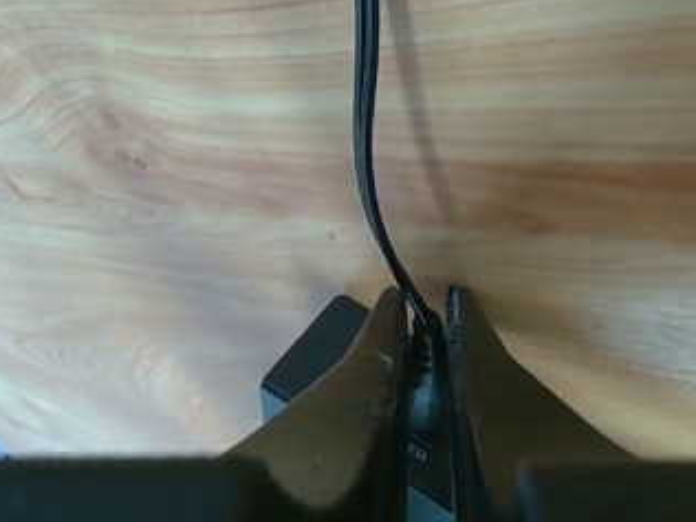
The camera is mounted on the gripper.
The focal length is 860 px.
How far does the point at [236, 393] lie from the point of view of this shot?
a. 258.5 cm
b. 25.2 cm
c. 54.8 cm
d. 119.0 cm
b
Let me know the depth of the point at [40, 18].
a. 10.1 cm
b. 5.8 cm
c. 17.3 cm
c
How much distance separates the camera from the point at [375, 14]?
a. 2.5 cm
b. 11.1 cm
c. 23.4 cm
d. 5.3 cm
b
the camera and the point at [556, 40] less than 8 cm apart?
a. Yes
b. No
b
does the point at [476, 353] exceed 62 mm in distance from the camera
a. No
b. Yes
b
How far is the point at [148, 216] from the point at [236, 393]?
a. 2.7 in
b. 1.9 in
a
